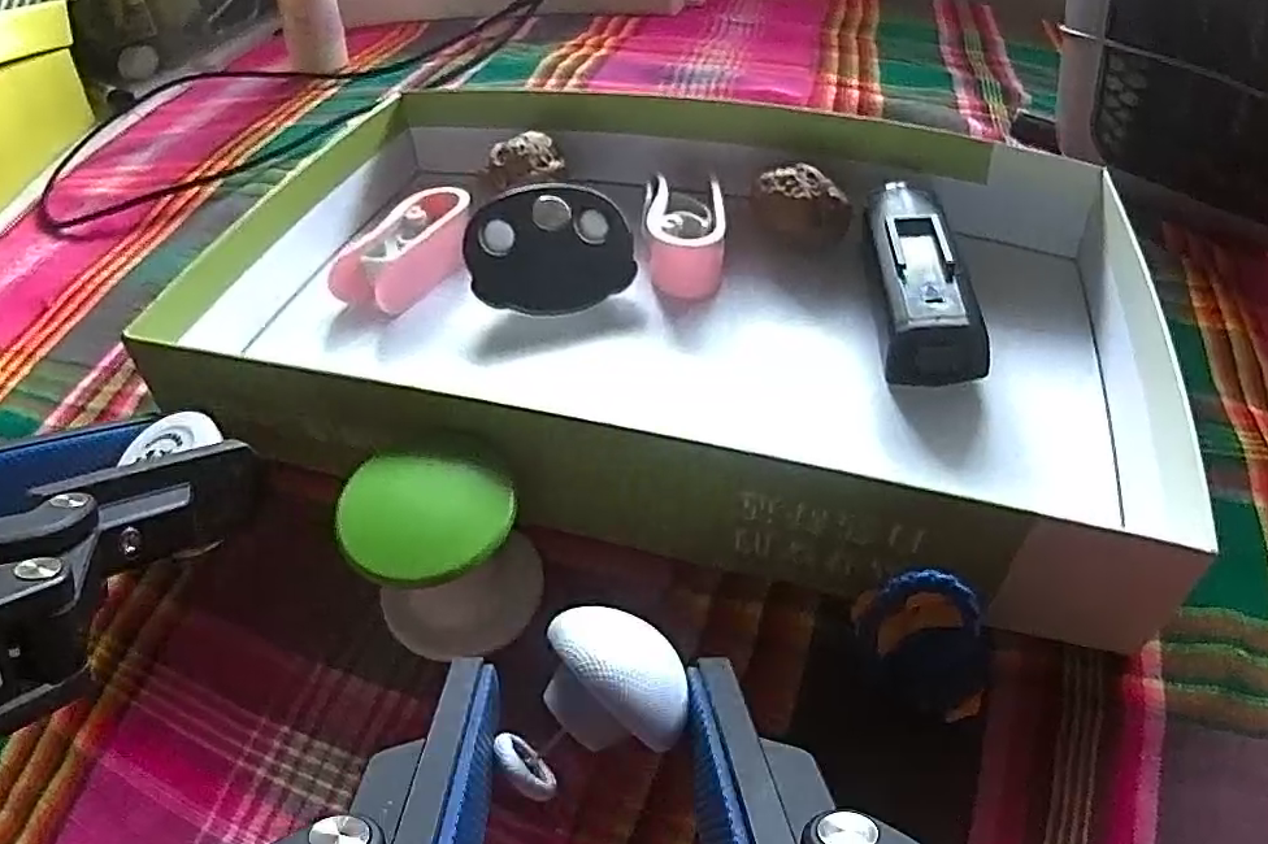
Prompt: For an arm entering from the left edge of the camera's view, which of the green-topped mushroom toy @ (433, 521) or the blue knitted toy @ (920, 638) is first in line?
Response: the green-topped mushroom toy

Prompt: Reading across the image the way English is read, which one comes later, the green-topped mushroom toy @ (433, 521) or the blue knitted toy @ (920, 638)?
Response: the blue knitted toy

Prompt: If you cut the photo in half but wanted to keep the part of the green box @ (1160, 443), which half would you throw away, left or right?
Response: left

